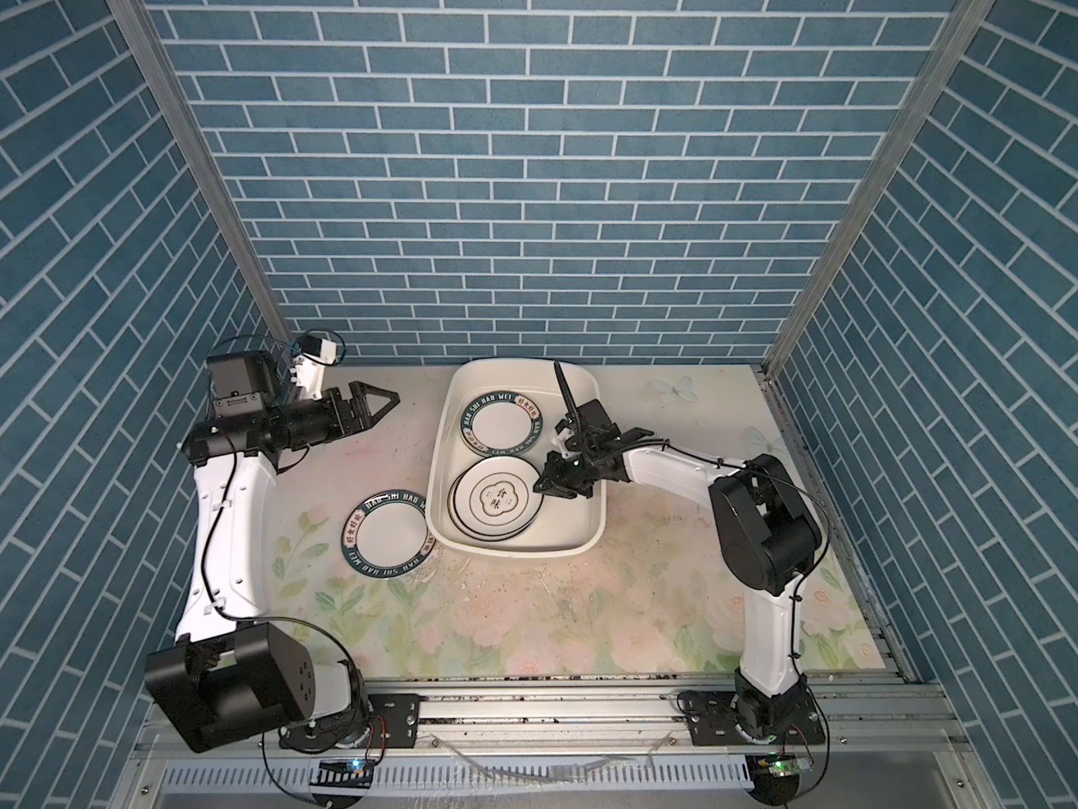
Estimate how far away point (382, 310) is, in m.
1.136
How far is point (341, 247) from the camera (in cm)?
101.8
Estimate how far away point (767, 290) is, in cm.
110.7
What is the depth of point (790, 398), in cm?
121.5
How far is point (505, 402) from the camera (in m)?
1.136
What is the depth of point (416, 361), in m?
1.266
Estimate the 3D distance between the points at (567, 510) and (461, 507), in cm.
20.7
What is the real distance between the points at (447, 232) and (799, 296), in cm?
79.3
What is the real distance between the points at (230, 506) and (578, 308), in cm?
85.0
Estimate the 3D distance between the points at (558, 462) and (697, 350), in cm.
57.8
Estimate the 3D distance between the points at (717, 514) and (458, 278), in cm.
74.9
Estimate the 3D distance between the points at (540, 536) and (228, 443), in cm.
61.0
